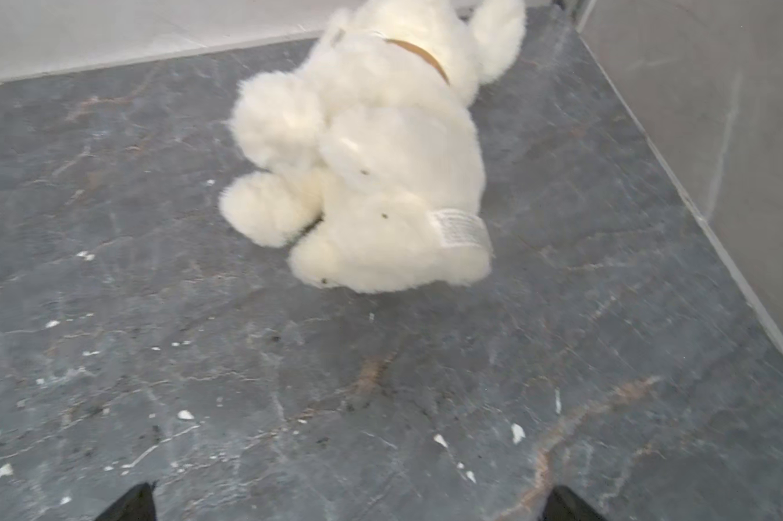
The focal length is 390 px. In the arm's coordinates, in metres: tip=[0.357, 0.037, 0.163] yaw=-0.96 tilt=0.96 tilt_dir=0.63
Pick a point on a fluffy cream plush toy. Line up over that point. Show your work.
Fluffy cream plush toy: at (379, 135)
Where the gripper would land: (357, 503)
Gap right in the picture ≈ 0.015 m
Gap up in the picture ≈ 0.145 m
Picture right, in the arm's axes = (cos(yaw), sin(yaw)) = (cos(-0.96), sin(-0.96)) = (0.574, -0.819)
Picture up, in the arm's axes = (-sin(yaw), cos(yaw)) = (0.819, 0.574)
Move = gap right × picture right + gap up × picture up = 0.015 × (0.574, -0.819) + 0.145 × (0.819, 0.574) = (0.127, 0.071) m
Target = tip + move = (0.357, 0.037) + (0.127, 0.071) = (0.484, 0.108) m
Distance to move = √(0.127² + 0.071²) = 0.145 m
Lined up to begin with (within 0.02 m)? 0.145 ≥ 0.02, so no
